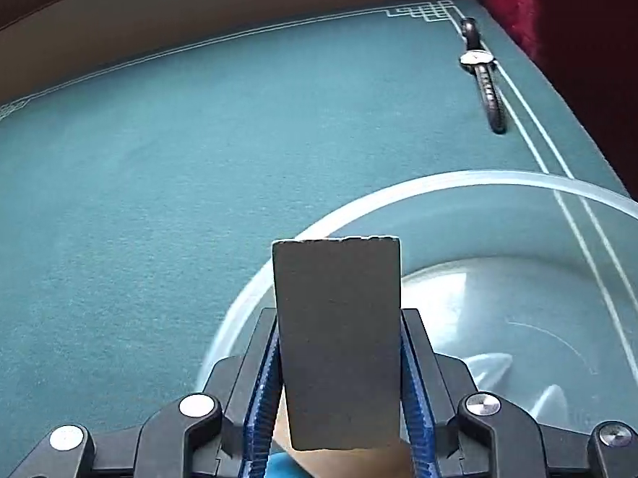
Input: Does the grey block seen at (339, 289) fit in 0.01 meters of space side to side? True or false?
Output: false
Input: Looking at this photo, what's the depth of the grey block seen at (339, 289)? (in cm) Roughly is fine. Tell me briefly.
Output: In camera coordinates, the grey block seen at (339, 289) has a depth of 10 centimeters.
